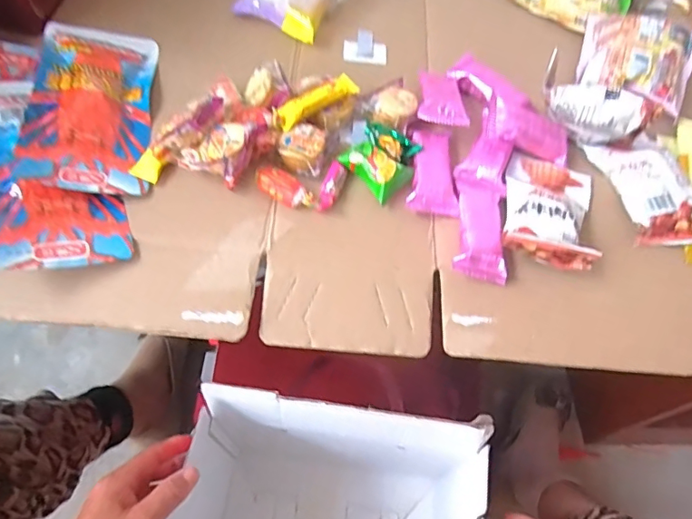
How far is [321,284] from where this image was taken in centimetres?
41.2

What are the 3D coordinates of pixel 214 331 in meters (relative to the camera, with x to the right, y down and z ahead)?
(-0.100, 0.055, 0.384)

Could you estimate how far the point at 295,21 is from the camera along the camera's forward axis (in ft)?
1.75

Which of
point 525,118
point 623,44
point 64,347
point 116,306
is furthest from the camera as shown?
point 64,347

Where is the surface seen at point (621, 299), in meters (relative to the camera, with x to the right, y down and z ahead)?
(0.230, 0.034, 0.424)

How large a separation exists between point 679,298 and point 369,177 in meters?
0.28

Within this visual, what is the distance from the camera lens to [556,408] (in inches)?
31.30

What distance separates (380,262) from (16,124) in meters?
0.33

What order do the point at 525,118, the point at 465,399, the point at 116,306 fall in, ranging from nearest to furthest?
the point at 116,306 < the point at 525,118 < the point at 465,399

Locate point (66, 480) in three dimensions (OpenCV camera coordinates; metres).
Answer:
(-0.296, 0.234, 0.538)

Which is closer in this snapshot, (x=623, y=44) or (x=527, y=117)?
(x=527, y=117)

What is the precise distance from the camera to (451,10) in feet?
1.97

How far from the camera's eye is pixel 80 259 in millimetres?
386

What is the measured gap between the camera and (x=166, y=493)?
0.39 metres

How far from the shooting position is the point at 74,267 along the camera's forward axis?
0.38m

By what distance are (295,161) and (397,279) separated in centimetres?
13.6

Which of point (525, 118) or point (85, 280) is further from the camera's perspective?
point (525, 118)

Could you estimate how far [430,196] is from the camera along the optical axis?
43.6cm

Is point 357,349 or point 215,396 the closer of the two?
point 357,349

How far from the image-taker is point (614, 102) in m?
0.45

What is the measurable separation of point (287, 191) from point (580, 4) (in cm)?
43.3

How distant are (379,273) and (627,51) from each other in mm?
346

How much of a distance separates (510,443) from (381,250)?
50.5cm
